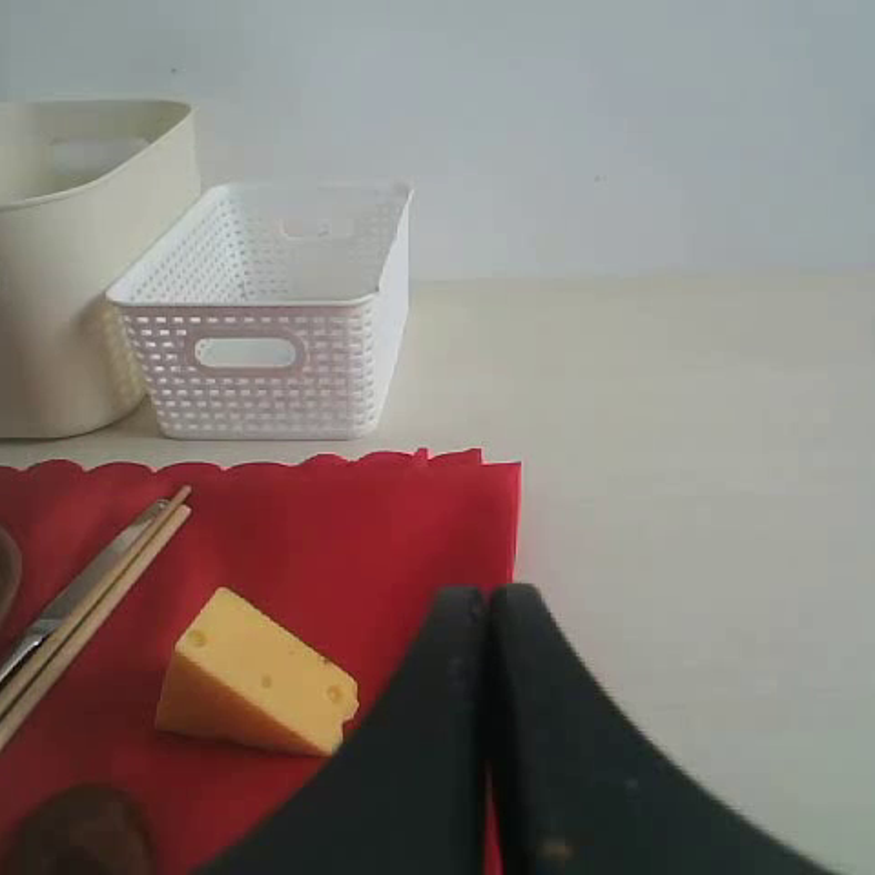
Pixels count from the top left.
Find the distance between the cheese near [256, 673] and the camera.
I'd estimate 32.7 cm.
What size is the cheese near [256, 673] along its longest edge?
Maybe 7.3 cm.
